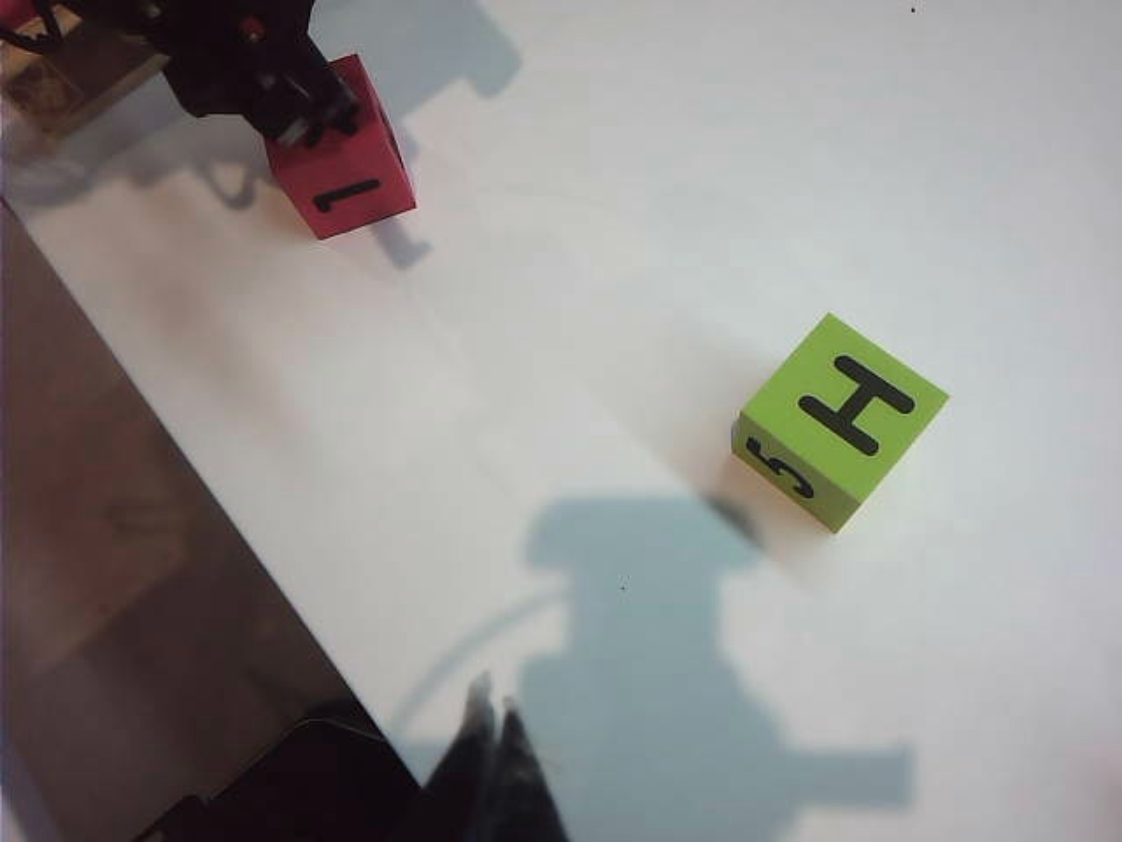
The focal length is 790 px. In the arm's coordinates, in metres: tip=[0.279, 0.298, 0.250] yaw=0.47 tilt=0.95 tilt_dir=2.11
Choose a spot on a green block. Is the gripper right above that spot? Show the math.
Green block: pixel (844, 407)
Going straight down, the gripper lands at: (612, 745)
Offset right in the image ≈ 0.085 m
Offset up in the image ≈ 0.110 m
Image right, in the arm's axes = (cos(yaw), sin(yaw)) = (cos(0.47), sin(0.47)) = (0.892, 0.453)
Image up, in the arm's axes = (-sin(yaw), cos(yaw)) = (-0.453, 0.892)
Move = offset right × image right + offset up × image up = 0.085 × (0.892, 0.453) + 0.110 × (-0.453, 0.892) = (0.026, 0.137) m
New position = tip + move = (0.279, 0.298) + (0.026, 0.137) = (0.305, 0.435) m
Distance to move = √(0.026² + 0.137²) = 0.139 m
Lined up (within 0.02 m)? 0.139 ≥ 0.02, so no
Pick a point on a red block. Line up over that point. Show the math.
Red block: pixel (347, 183)
Going straight down, the gripper lands at: (612, 745)
Offset right in the image ≈ -0.116 m
Offset up in the image ≈ 0.232 m
Image right, in the arm's axes = (cos(yaw), sin(yaw)) = (cos(0.47), sin(0.47)) = (0.892, 0.453)
Image up, in the arm's axes = (-sin(yaw), cos(yaw)) = (-0.453, 0.892)
Move = offset right × image right + offset up × image up = -0.116 × (0.892, 0.453) + 0.232 × (-0.453, 0.892) = (-0.209, 0.154) m
New position = tip + move = (0.279, 0.298) + (-0.209, 0.154) = (0.070, 0.452) m
Distance to move = √((-0.209)² + 0.154²) = 0.260 m
Lined up to begin with (within 0.02 m)? 0.260 ≥ 0.02, so no
